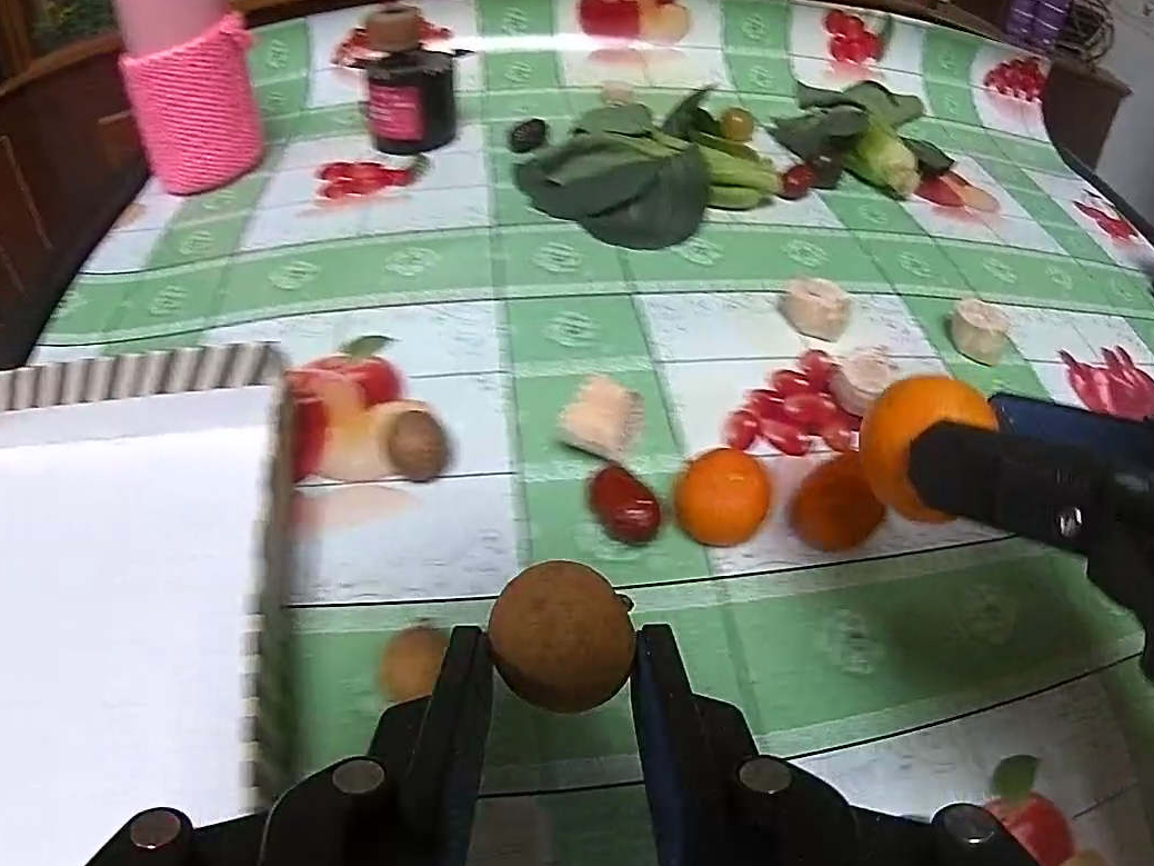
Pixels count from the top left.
1. Working right-to-left across the frame, which of the small brown fruit @ column 412, row 664 and the pink-sleeved jar @ column 184, row 63 gets handled last, the small brown fruit @ column 412, row 664 or the pink-sleeved jar @ column 184, row 63?
the pink-sleeved jar
2. If a robot misplaced the pink-sleeved jar @ column 184, row 63 onto the small brown fruit @ column 412, row 664's location, which direction in the image fixes it, right or left?
left
3. Using clock directions with 12 straight ahead, is the white tray @ column 38, row 630 nearer 3 o'clock or 9 o'clock for someone behind the camera facing the same way?
9 o'clock
4. Taking the top-left corner as the origin, which would have the minimum y pixel coordinate, the pink-sleeved jar @ column 184, row 63 or the small brown fruit @ column 412, row 664?
the pink-sleeved jar
